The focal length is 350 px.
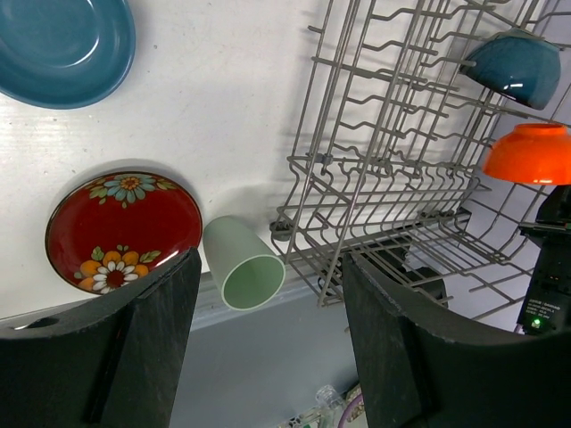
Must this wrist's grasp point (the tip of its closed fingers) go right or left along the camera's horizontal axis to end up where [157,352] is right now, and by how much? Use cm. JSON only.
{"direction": "left", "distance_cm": 3.1}

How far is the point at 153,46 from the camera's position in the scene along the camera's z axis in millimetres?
317

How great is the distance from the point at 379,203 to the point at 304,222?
0.443 ft

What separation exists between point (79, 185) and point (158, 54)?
0.489ft

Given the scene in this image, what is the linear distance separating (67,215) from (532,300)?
1.683 ft

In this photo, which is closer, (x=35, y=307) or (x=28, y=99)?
(x=28, y=99)

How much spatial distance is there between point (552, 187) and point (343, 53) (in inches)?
17.70

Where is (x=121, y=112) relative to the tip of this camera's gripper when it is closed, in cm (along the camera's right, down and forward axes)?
(-14.9, -11.7, 18.2)

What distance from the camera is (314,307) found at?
0.652 metres

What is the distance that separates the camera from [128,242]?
1.297 ft

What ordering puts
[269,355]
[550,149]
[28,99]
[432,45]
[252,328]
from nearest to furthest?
[28,99], [550,149], [432,45], [252,328], [269,355]

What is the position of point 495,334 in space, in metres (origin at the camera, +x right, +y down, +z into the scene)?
(0.039, 0.022, 0.064)

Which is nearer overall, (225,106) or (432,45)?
(225,106)

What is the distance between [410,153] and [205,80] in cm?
34.3

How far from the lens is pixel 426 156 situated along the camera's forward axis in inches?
22.51

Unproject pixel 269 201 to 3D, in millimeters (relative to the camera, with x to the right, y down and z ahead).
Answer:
(-19, -21, 476)

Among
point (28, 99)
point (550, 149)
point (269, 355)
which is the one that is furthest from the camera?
point (269, 355)

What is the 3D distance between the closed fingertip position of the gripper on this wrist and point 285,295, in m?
0.458

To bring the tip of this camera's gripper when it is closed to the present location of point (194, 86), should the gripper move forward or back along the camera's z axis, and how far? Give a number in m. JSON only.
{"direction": "forward", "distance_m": 0.203}

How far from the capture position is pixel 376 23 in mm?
414

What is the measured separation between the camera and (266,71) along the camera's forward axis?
0.381 meters

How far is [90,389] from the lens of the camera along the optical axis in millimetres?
67

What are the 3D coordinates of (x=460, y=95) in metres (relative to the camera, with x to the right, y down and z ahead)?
(0.272, -0.185, 0.532)

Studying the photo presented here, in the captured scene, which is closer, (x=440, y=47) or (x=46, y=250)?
(x=46, y=250)

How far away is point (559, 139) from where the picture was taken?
38.3 centimetres

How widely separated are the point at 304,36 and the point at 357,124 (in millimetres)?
143

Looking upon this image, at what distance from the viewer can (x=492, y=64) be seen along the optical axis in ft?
1.416
